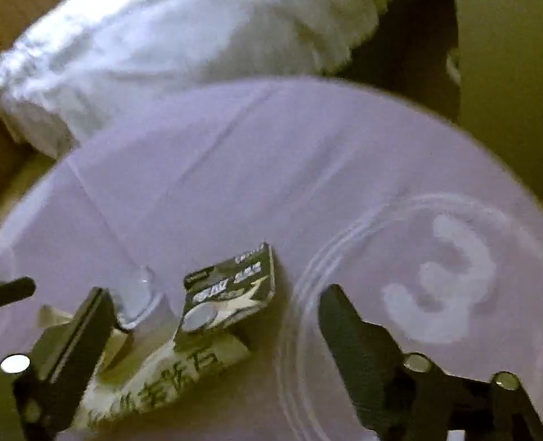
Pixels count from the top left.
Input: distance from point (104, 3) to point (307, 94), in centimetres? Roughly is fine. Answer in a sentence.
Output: Taking depth into account, point (104, 3) and point (307, 94) are 178 cm apart.
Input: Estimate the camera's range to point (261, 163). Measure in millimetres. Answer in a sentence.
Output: Point (261, 163) lies at roughly 252 mm from the camera.
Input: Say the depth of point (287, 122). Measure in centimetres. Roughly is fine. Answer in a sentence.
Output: Point (287, 122) has a depth from the camera of 26 cm.
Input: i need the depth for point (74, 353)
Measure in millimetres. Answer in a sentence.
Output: The range from the camera to point (74, 353) is 76 mm.
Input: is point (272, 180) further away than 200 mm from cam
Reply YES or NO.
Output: YES
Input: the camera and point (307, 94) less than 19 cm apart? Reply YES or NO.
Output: NO
